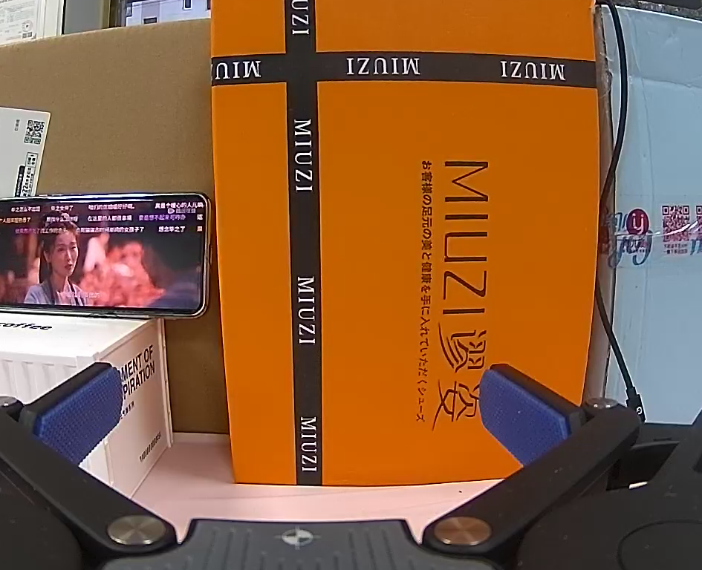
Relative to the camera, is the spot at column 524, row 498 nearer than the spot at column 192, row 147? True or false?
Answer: True
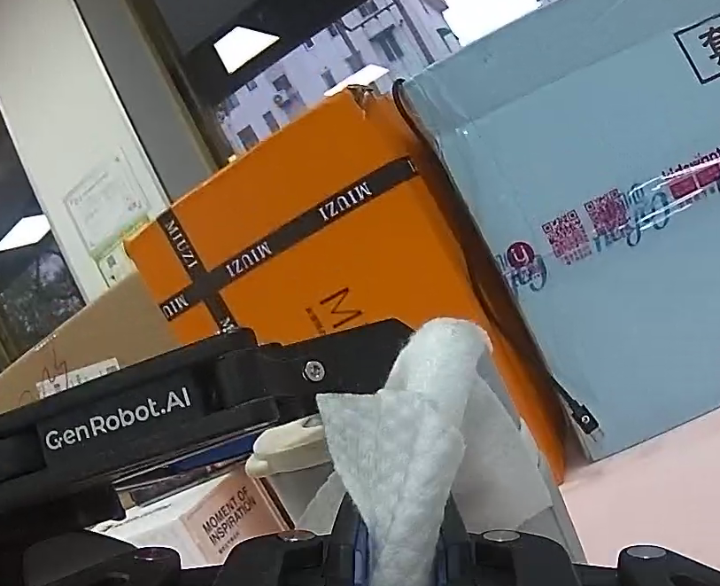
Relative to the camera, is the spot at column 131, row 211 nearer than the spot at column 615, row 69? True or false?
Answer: False
